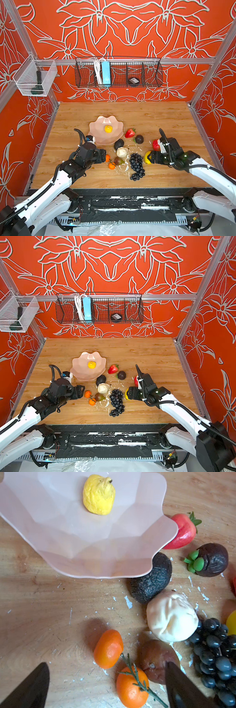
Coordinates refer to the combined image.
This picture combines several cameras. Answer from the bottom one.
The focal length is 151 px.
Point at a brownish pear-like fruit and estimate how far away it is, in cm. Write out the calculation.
Location: (155, 659)
Opposite edges: (145, 672), (171, 646)
Size in pixels = √((171 - 145)² + (672 - 646)²) = 37 px
True size ≈ 4.7 cm
Distance = focal length × true size / size in pixels = 151 × 4.7 / 37 = 19.2 cm
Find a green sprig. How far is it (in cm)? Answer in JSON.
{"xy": [141, 685], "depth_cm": 17.5}
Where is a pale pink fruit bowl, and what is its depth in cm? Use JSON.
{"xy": [50, 524], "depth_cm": 21.8}
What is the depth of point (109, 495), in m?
0.234
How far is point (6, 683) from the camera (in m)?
0.165
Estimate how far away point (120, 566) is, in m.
0.211
